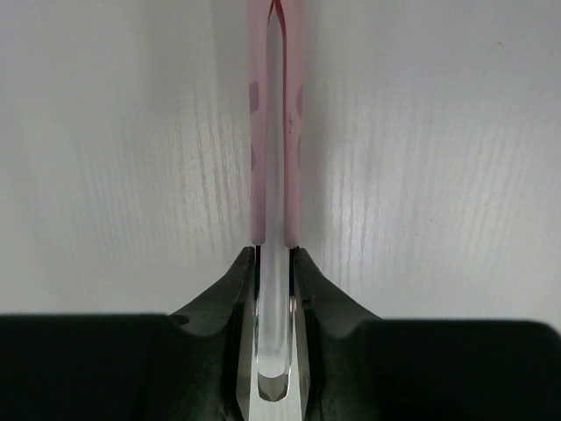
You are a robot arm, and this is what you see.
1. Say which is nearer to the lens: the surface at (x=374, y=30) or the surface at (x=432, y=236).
surface at (x=374, y=30)
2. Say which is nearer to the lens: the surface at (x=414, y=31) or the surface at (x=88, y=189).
surface at (x=414, y=31)
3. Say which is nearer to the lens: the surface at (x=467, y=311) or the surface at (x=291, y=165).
surface at (x=291, y=165)
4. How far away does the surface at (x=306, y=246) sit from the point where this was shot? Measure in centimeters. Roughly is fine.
16
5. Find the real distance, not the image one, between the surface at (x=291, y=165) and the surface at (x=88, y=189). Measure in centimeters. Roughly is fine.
9
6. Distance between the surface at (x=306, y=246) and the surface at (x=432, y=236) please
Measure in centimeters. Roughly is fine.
6
